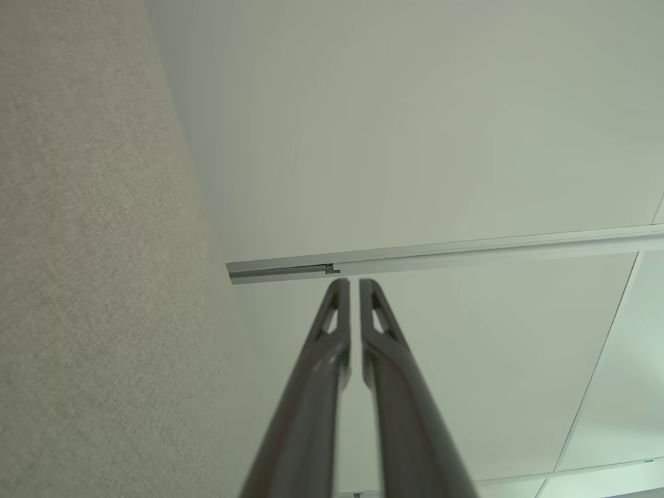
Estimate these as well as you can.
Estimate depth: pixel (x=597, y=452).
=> Roughly 109.4 cm from the viewpoint.
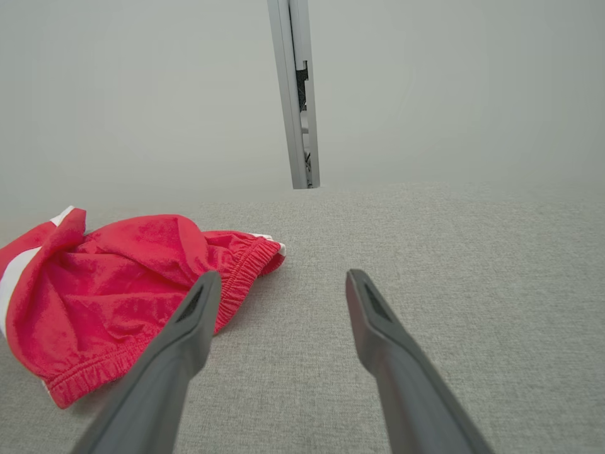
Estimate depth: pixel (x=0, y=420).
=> Roughly 16.8 cm from the viewpoint.
